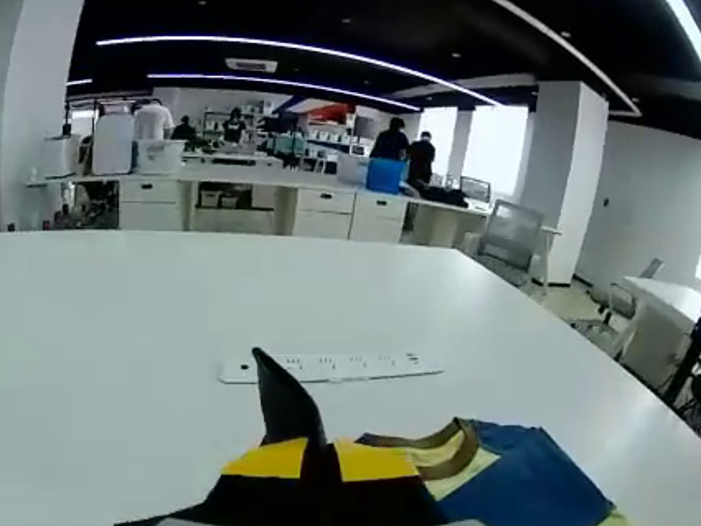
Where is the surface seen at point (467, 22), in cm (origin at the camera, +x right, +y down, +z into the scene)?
(134.4, -266.6, 301.6)

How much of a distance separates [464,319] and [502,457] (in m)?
0.35

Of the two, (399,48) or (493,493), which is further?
(399,48)

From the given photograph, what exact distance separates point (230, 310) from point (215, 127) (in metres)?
6.00

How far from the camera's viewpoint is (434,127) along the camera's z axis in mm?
6420

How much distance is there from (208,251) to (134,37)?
4.95m

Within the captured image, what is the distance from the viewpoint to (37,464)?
0.560ft

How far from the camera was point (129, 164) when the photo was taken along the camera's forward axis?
1.79m

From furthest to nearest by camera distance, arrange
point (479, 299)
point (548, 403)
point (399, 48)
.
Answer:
point (399, 48) > point (479, 299) > point (548, 403)

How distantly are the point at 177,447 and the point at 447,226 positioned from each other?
321.4cm

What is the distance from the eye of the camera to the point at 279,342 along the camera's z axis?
0.46 m

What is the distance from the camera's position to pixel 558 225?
365.4 cm

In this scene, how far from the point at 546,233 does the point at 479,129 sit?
297.4 centimetres

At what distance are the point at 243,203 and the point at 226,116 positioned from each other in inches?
85.30

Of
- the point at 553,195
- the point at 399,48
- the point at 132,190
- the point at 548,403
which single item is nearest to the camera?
the point at 548,403

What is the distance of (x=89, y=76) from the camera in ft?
13.60

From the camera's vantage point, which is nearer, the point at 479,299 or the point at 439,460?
the point at 439,460

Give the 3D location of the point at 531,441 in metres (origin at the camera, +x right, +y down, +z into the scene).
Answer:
(0.216, 0.197, 0.326)

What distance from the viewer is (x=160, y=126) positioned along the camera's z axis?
3.20 metres

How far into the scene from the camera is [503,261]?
262.6 cm

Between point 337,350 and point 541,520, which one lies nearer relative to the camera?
point 541,520

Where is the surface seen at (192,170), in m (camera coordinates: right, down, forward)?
(-1.125, -0.694, 2.287)

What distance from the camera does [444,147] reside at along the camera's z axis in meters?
6.27
